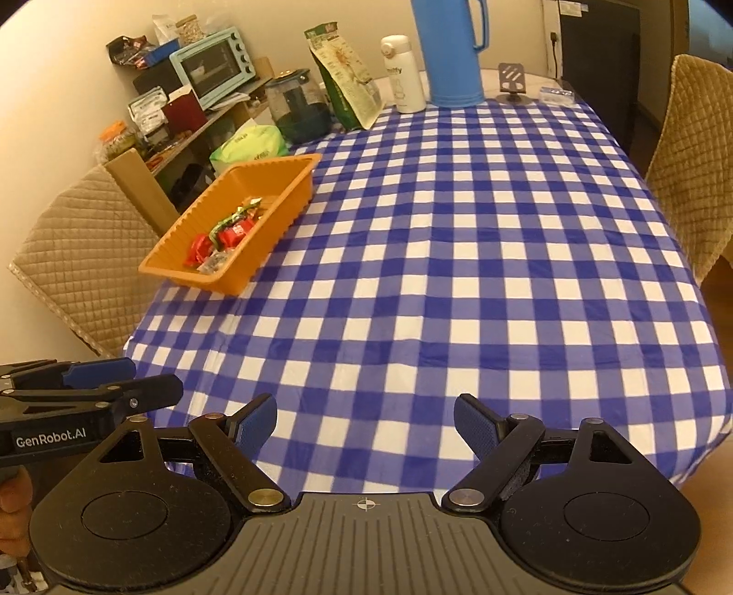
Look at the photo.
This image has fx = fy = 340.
Distance from camera to the surface at (144, 242) minus distance to the surface at (443, 28): what is it? Measure in meters. Leave out the unit.
Answer:
0.434
Which is the far one, the surface at (221, 100) or the surface at (607, 78)?
Answer:
surface at (221, 100)
how far away is the surface at (216, 411) from the surface at (445, 438)
Measure in meters. Leave out the unit.
Answer:
0.237
So how far away from us is the surface at (445, 438) in this picture? Measure in meters. Leave out the unit.
Answer:
0.264
